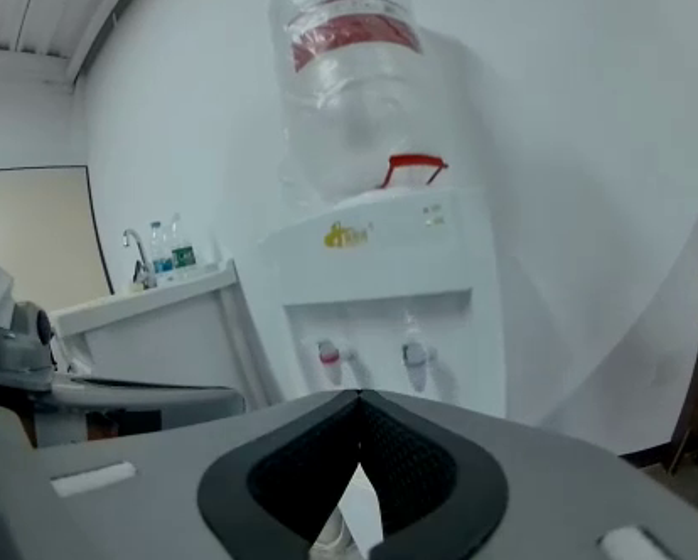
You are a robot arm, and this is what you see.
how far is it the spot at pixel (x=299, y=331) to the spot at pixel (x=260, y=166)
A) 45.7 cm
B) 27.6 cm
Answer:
A
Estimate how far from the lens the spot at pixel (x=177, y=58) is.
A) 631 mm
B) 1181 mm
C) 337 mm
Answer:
A
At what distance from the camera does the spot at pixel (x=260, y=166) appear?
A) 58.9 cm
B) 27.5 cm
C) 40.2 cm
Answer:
A
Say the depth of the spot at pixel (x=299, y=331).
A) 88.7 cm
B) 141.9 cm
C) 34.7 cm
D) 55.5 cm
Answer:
C
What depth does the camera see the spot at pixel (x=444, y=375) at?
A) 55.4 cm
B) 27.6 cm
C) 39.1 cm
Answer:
B
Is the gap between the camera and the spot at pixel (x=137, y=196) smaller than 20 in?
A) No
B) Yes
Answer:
A
